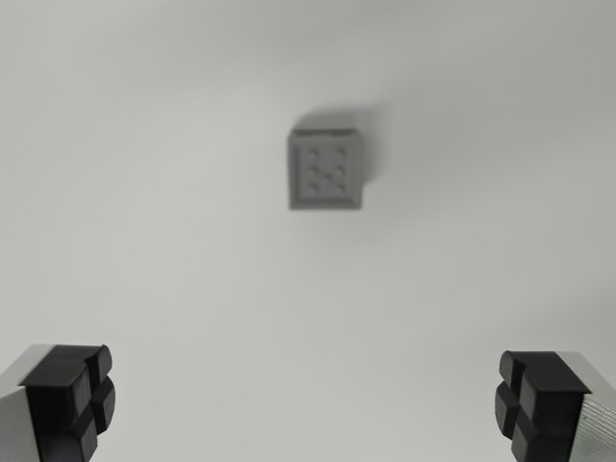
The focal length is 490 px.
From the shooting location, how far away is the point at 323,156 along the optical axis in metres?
0.355

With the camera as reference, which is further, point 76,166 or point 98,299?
point 98,299

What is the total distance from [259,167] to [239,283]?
4.23 inches

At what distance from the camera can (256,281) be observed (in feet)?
1.440

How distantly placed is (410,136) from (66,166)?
0.288 meters

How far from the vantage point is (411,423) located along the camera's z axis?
18.88 inches

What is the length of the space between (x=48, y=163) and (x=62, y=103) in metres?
0.052

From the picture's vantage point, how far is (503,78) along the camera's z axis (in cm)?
38.3

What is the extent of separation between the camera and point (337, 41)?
0.378 metres

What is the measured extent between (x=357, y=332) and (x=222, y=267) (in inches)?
5.41

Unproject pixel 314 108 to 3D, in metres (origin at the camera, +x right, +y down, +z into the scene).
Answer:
(-0.001, -0.100, 0.393)

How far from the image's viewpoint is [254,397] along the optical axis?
47.6cm

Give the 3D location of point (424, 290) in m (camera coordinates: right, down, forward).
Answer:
(0.098, 0.052, 0.437)

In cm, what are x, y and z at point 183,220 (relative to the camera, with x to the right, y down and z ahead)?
(-11.5, -1.0, 42.4)

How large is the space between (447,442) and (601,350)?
0.168m

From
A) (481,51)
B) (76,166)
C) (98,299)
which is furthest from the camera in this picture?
(98,299)

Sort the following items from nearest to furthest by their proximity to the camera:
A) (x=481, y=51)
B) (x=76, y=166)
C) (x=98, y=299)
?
(x=481, y=51) < (x=76, y=166) < (x=98, y=299)

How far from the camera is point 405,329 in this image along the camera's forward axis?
1.474ft

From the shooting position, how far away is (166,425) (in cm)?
48.8

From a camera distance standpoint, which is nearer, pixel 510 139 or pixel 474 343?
pixel 510 139

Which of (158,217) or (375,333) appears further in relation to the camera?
(375,333)

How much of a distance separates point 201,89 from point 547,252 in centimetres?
32.1

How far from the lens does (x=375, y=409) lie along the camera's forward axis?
476 mm
